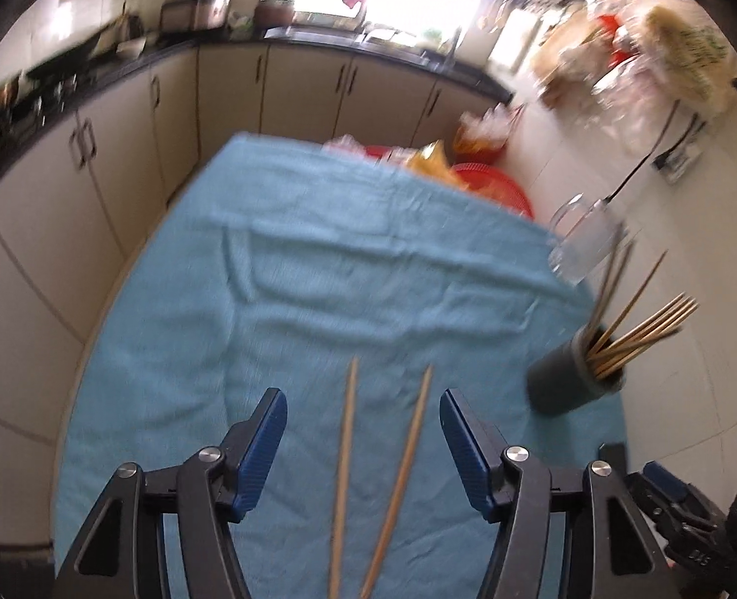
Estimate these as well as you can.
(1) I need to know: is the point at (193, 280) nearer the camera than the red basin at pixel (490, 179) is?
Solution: Yes.
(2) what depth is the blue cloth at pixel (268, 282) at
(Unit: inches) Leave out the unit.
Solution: 11.6
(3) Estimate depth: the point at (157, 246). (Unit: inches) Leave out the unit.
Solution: 10.9
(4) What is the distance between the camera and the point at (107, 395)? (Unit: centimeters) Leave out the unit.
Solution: 18.1
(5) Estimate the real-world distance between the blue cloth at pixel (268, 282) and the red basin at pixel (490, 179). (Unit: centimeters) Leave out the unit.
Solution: 82.5
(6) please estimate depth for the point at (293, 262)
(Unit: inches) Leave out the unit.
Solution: 12.5
